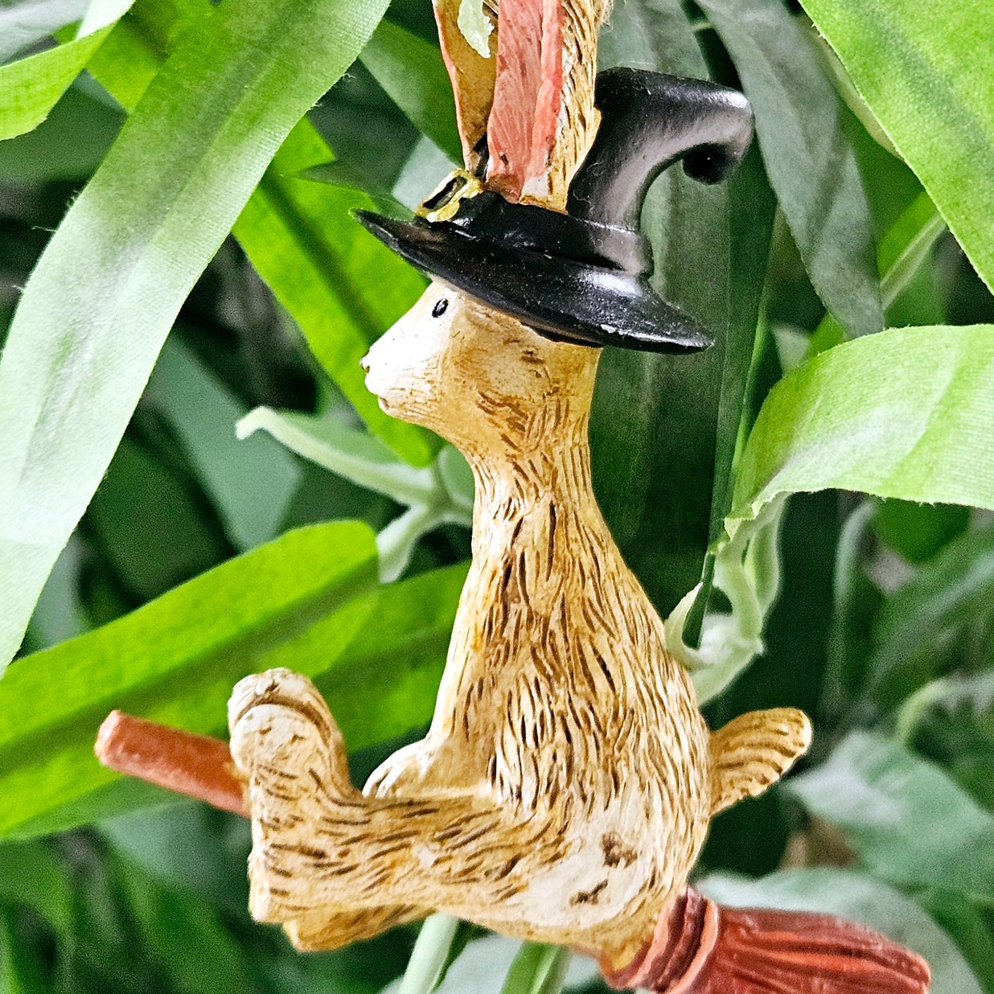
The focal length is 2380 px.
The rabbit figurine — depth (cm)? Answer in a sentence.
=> The rabbit figurine appears at a camera distance of 19.2 cm.
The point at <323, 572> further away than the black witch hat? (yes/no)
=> Yes
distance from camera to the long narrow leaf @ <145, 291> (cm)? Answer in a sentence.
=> The z-distance from the camera to the long narrow leaf @ <145, 291> is 17.9 cm.
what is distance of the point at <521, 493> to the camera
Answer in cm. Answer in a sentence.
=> Along the camera's viewing axis, the point at <521, 493> is 19.5 cm out.
